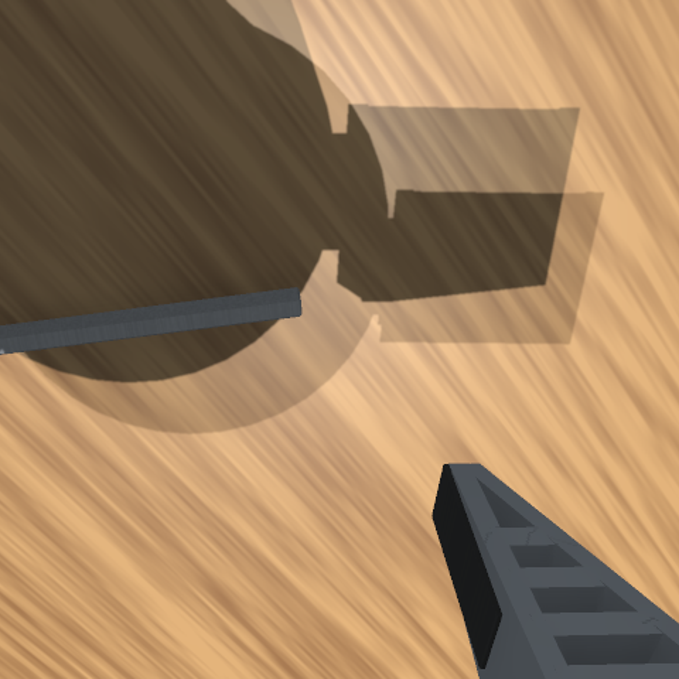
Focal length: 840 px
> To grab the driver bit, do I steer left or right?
Left.
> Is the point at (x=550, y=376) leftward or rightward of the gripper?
Right.
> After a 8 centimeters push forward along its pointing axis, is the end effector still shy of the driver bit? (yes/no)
No.
